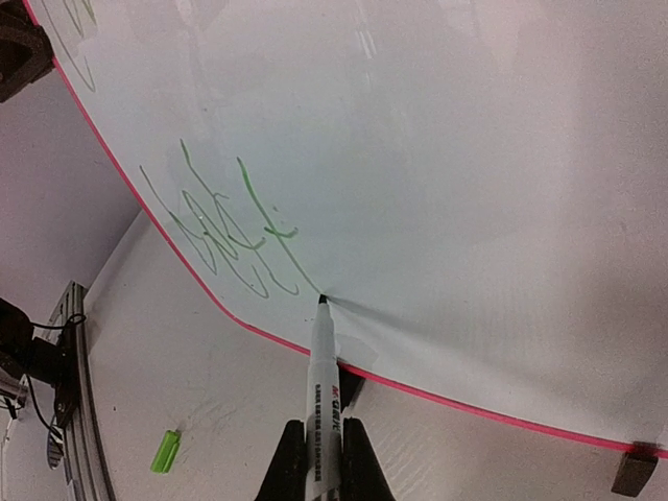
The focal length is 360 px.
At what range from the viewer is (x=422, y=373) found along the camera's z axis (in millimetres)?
145

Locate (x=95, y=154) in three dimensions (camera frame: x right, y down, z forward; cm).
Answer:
(-39.8, -16.7, 52.0)

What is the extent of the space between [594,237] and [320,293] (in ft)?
0.35

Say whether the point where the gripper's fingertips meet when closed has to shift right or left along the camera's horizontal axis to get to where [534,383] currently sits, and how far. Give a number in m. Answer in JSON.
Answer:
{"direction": "right", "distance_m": 0.070}

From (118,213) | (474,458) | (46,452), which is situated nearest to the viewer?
(474,458)

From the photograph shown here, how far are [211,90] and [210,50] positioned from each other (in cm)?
1.4

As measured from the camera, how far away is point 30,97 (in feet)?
1.34

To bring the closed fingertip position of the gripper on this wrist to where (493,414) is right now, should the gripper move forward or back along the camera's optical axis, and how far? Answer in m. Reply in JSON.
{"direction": "forward", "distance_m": 0.040}

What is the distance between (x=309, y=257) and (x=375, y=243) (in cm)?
3.4

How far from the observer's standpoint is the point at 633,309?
63mm

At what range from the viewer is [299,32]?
0.07 metres

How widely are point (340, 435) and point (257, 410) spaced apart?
0.530ft

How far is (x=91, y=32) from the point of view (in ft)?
0.36

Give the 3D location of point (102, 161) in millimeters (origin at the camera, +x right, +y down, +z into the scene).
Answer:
(-391, -158, 533)

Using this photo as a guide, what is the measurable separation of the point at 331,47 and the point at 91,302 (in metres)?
0.63

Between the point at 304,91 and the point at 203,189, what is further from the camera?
the point at 203,189

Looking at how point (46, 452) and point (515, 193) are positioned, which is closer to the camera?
point (515, 193)

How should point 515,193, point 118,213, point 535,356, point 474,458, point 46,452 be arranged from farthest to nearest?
1. point 118,213
2. point 46,452
3. point 474,458
4. point 535,356
5. point 515,193

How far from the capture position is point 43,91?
0.42 meters

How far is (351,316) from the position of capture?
146 mm

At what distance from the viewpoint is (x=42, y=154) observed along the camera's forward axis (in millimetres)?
457

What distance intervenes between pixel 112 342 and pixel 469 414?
438 mm

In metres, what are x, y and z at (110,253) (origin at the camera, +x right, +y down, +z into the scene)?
(-0.408, 0.003, 0.597)

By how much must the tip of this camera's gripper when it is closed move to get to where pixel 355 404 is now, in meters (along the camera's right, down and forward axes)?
(0.014, 0.036, 0.099)

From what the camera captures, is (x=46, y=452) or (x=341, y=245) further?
(x=46, y=452)

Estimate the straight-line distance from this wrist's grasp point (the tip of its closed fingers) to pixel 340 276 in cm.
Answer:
5.5

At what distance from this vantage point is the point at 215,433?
0.24 metres
